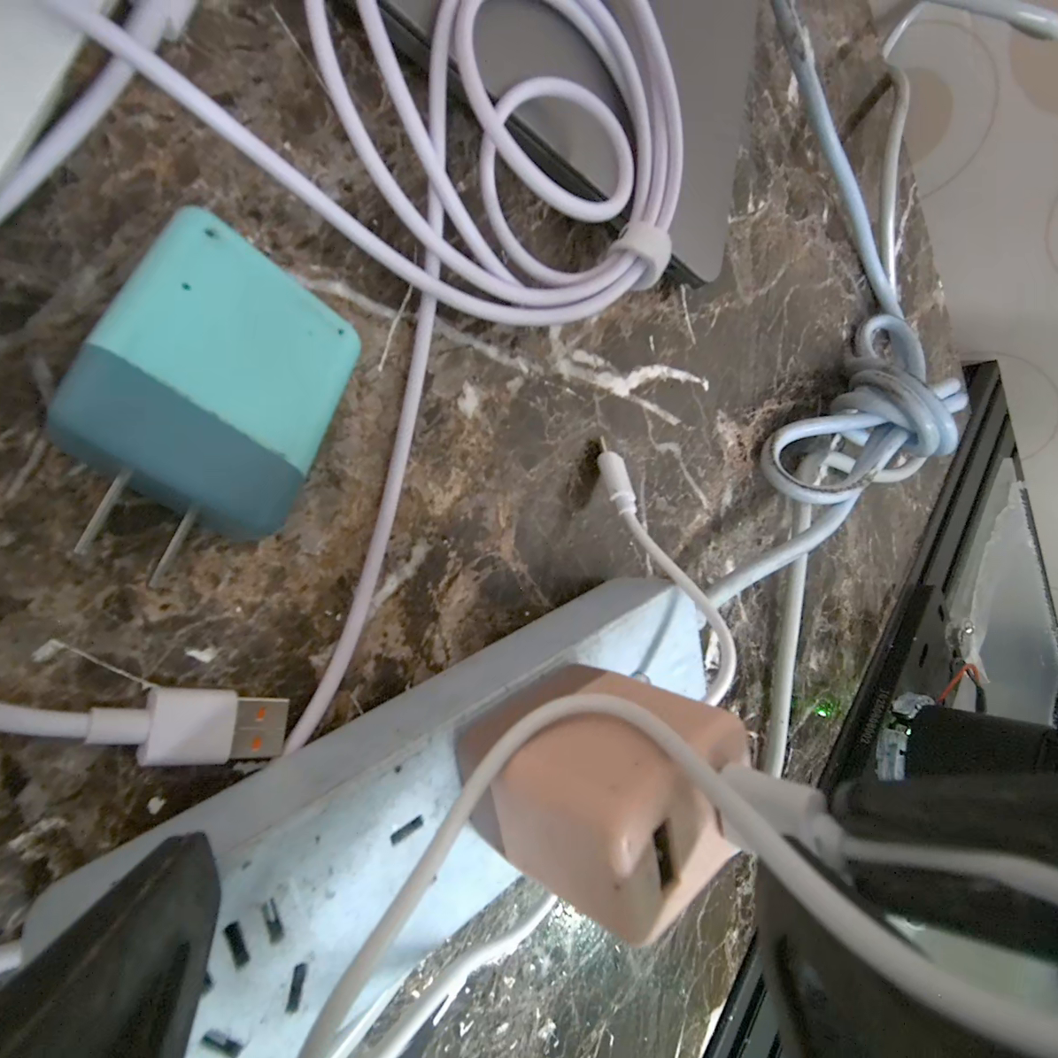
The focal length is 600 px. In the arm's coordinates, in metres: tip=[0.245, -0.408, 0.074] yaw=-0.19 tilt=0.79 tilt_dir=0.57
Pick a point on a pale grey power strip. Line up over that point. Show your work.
Pale grey power strip: pixel (318, 831)
Spot straight below the gripper: (389, 805)
Offset right in the picture ≈ -0.015 m
Offset up in the picture ≈ -0.002 m
Picture right, in the arm's axes = (cos(yaw), sin(yaw)) = (cos(-0.19), sin(-0.19)) = (0.982, -0.189)
Picture up, in the arm's axes = (-sin(yaw), cos(yaw)) = (0.189, 0.982)
Move = offset right * picture right + offset up * picture up = -0.015 * (0.982, -0.189) + (-0.002) * (0.189, 0.982) = (-0.015, 0.001) m
Target = tip + move = (0.245, -0.408) + (-0.015, 0.001) = (0.230, -0.407) m
Distance to move = sqrt((-0.015)^2 + 0.001^2) = 0.015 m
Lined up before the move (within 0.02 m)? 0.015 < 0.02, so yes
